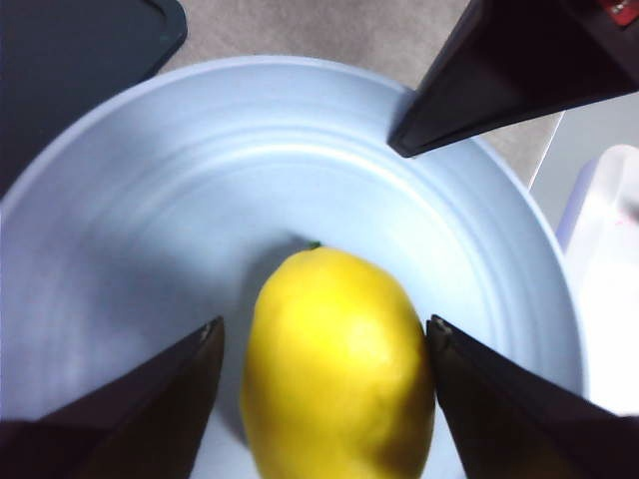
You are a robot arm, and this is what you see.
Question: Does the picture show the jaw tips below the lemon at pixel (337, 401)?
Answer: No

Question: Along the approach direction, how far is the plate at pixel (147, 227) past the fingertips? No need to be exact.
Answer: 0.06 m

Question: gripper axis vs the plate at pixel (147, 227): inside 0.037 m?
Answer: No

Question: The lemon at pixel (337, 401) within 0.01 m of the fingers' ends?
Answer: No

